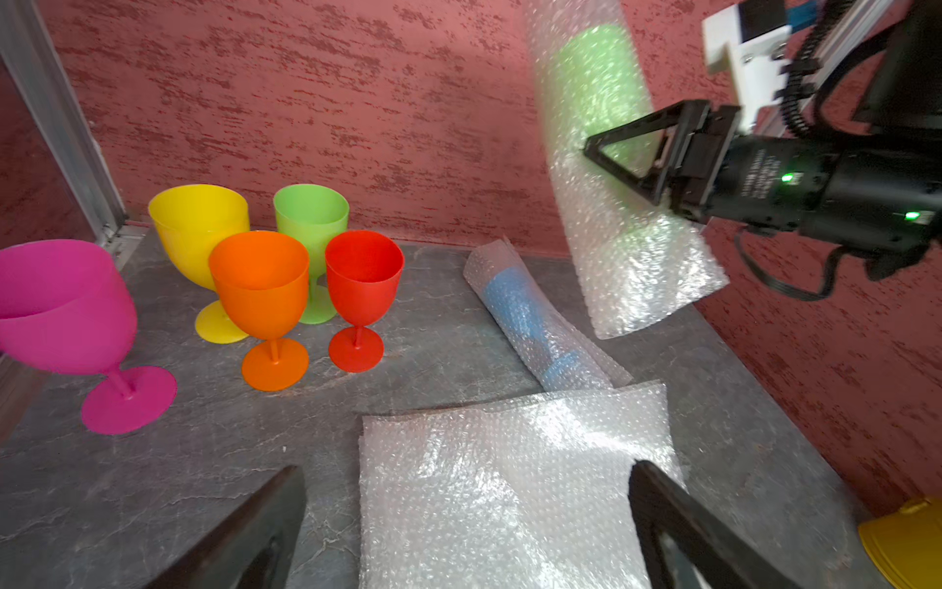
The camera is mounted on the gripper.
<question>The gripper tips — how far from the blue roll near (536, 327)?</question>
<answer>42.1 cm.</answer>
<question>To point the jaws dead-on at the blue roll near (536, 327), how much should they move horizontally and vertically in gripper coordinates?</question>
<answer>10.5 cm right, 18.4 cm down.</answer>
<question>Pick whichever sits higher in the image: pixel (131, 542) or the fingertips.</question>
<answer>The fingertips.</answer>
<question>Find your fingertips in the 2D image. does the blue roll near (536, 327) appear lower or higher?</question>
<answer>Higher.</answer>
